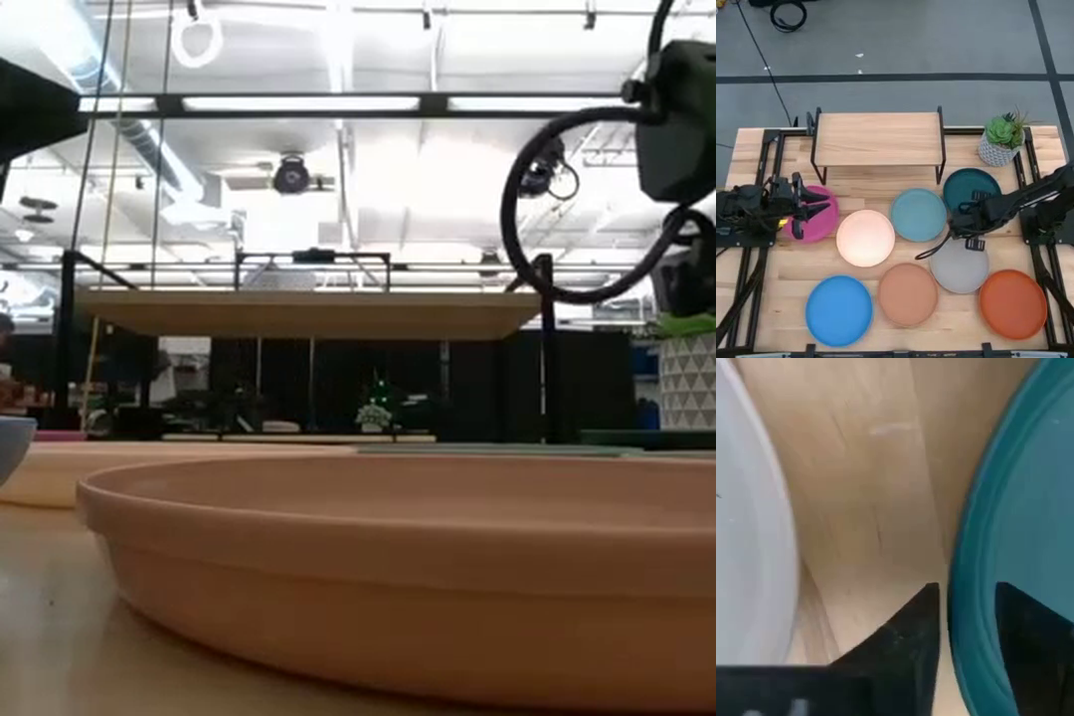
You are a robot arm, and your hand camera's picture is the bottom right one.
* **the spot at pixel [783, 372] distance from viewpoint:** 3.9 inches
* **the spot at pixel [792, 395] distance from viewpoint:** 4.0 inches
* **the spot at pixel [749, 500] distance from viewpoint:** 4.2 inches
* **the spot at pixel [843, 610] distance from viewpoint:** 4.8 inches
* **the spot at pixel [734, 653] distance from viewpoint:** 4.7 inches
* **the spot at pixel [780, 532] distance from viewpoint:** 4.4 inches
